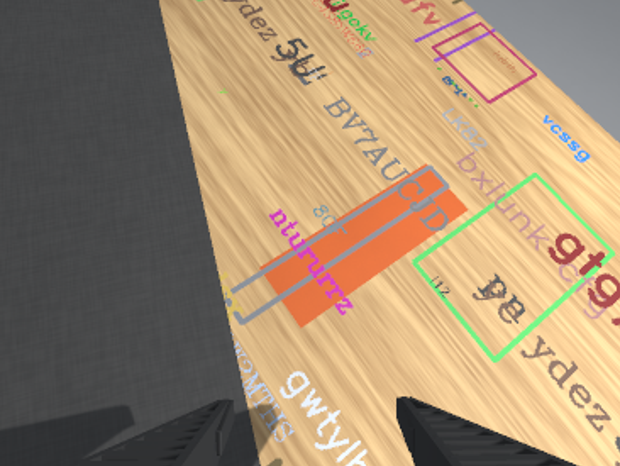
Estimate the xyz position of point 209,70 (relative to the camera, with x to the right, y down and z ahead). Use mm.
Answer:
(-63, -102, 285)

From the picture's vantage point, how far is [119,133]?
0.259m

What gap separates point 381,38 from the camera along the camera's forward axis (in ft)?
1.026

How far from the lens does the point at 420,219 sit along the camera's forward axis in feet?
0.847

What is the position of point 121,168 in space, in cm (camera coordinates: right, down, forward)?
(-10.2, -3.5, 25.1)

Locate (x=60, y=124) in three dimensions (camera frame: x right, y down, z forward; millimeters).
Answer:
(-139, -61, 257)

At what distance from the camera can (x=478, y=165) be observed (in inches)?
10.93

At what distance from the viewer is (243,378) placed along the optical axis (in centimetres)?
21.5

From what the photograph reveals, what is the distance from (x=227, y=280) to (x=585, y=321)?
0.189 meters

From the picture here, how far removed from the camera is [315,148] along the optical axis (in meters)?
0.270

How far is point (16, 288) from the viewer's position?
220mm

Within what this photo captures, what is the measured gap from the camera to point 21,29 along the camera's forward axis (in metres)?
0.281

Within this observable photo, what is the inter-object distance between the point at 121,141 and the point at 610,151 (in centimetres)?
30.4

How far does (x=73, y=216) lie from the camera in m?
0.237
